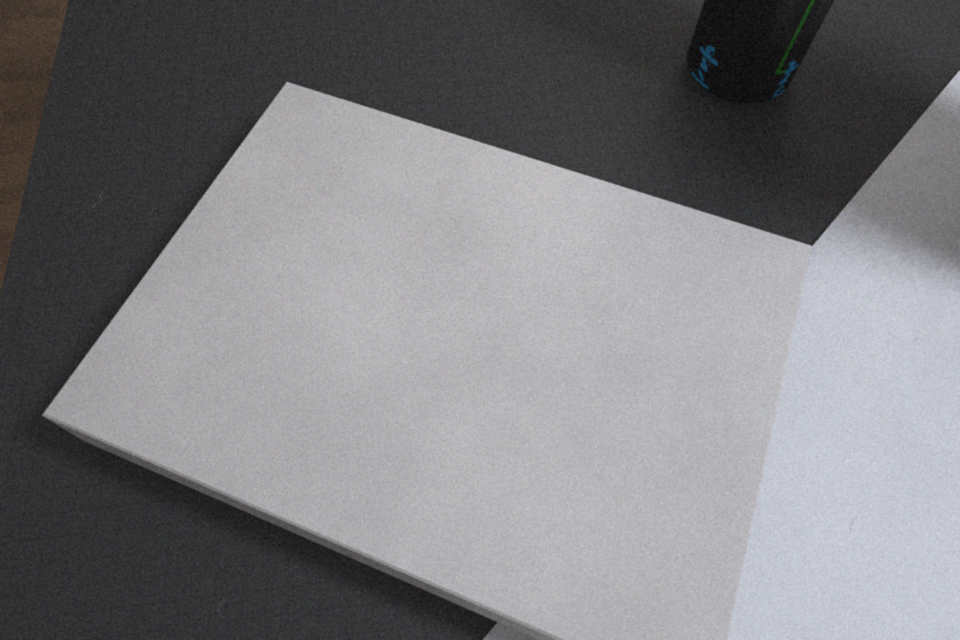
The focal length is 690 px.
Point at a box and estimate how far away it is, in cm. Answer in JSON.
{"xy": [460, 371], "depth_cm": 23.8}
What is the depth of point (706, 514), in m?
0.216
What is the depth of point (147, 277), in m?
0.255
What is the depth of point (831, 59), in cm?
35.4
